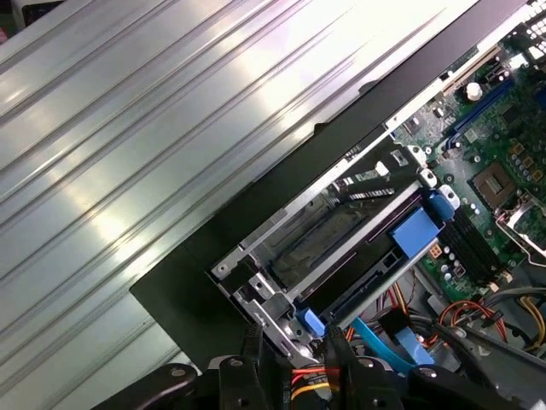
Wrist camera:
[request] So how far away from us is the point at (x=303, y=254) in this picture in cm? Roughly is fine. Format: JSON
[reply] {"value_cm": 28}
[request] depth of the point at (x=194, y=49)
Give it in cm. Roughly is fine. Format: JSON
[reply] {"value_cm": 35}
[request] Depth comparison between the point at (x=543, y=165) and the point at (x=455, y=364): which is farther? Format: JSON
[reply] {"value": "point at (x=543, y=165)"}
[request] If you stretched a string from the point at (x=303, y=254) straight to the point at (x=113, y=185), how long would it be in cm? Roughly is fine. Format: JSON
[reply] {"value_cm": 20}
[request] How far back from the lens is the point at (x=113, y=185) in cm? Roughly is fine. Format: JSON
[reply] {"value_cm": 34}
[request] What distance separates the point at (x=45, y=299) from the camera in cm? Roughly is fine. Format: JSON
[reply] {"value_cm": 33}
